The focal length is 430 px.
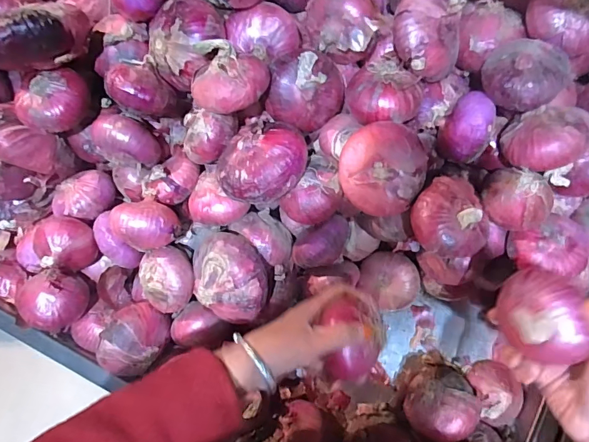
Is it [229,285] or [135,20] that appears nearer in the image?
[229,285]

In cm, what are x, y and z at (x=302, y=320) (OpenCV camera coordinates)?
(0.8, 8.9, 38.4)

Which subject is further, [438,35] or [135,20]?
[135,20]

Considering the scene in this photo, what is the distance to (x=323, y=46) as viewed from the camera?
468 mm

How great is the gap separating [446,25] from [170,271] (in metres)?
0.382

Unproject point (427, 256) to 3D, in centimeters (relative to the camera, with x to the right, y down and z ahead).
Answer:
(15.1, 4.0, 48.2)

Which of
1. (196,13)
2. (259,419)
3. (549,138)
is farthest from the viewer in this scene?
(259,419)

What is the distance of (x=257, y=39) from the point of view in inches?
18.60

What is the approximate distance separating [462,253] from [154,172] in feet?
1.114

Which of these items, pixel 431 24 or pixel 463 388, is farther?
pixel 463 388

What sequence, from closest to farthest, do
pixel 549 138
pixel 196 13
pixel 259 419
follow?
pixel 549 138 < pixel 196 13 < pixel 259 419

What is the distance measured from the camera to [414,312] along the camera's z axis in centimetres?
56.2

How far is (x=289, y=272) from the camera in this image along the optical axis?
513 millimetres

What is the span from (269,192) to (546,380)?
0.320 m

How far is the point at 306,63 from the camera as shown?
43.5 centimetres

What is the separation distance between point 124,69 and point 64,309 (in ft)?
0.886

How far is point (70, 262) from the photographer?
0.479 m

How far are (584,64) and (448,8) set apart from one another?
17.7 centimetres

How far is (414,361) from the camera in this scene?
54.9 cm

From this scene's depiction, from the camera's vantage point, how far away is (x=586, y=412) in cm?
35.9

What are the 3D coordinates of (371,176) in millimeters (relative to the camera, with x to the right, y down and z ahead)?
(77, -44, 425)

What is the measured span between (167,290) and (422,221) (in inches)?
10.84

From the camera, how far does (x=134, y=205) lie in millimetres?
459
